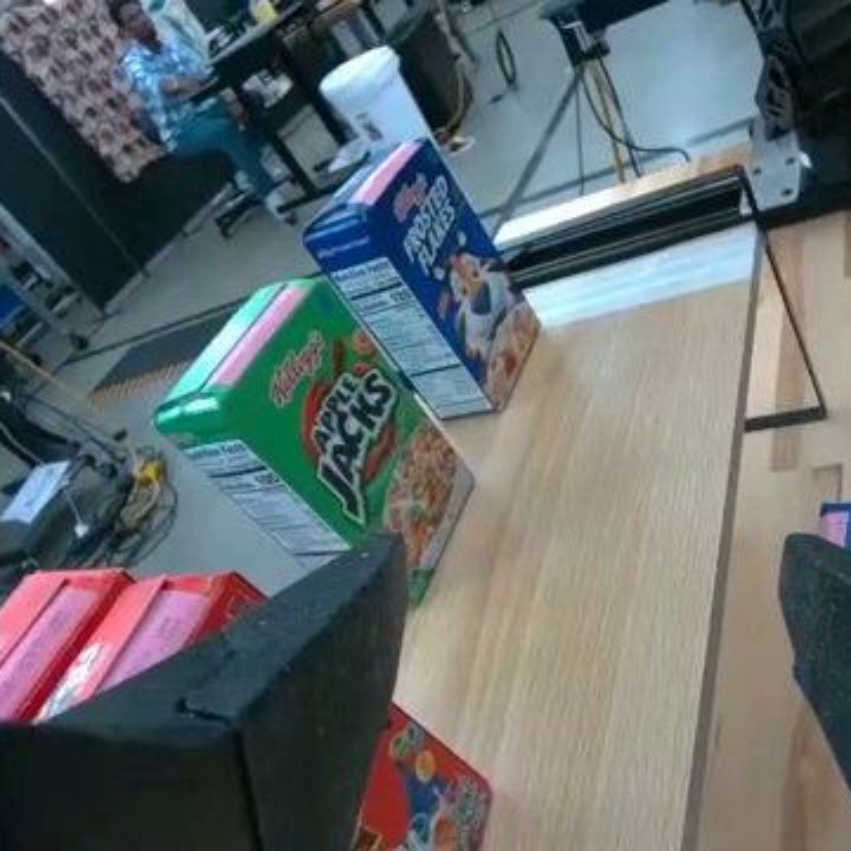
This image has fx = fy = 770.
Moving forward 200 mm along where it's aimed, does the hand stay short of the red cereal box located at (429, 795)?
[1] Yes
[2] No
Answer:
2
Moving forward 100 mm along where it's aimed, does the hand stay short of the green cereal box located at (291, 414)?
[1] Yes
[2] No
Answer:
1
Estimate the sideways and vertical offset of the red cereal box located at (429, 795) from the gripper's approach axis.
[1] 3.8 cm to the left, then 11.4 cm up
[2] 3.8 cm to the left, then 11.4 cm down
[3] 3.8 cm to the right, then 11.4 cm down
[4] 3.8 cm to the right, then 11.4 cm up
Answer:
2
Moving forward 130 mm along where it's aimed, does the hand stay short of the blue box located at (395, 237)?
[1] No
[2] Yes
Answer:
2
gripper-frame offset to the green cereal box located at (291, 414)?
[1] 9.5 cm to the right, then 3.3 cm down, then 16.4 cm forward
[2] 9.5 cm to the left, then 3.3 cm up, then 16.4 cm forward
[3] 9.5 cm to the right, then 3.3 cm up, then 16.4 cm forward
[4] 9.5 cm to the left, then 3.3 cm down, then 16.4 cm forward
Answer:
4
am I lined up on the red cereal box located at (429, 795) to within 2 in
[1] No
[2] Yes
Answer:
1
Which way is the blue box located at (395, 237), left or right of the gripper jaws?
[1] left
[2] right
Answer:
1
